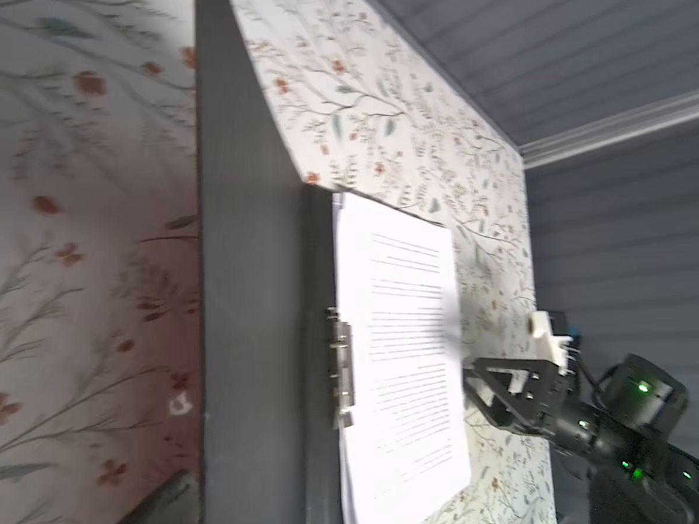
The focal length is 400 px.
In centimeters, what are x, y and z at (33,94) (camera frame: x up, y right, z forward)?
(8.4, -16.8, 23.5)

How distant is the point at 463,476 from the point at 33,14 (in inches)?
21.86

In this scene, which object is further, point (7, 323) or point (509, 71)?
point (509, 71)

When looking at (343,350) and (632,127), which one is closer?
(343,350)

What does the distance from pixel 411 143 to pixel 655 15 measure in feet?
1.318

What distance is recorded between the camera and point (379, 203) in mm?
447

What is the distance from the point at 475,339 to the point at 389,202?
0.812ft

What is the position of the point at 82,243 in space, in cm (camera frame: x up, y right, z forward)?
(0.9, -14.8, 24.1)

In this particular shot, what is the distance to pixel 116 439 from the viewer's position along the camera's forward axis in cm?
23.6

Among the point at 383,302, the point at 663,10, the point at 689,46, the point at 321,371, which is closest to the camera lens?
the point at 321,371

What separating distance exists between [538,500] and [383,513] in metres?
0.440

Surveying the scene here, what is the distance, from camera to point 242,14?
343 millimetres

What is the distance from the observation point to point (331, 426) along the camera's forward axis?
342mm

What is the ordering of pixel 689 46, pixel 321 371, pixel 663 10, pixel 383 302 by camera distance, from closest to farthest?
pixel 321 371
pixel 383 302
pixel 663 10
pixel 689 46

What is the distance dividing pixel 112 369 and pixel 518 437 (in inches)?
24.01

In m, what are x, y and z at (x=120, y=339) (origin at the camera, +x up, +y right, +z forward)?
(-0.042, -0.130, 0.246)

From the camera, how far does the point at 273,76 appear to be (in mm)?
358

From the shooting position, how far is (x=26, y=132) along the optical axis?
0.758 ft

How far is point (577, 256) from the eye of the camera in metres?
0.798

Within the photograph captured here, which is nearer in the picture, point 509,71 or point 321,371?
point 321,371

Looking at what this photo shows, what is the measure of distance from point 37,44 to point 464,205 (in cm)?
50.1

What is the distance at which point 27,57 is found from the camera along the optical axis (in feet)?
0.775

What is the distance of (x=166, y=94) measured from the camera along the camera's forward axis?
287 millimetres
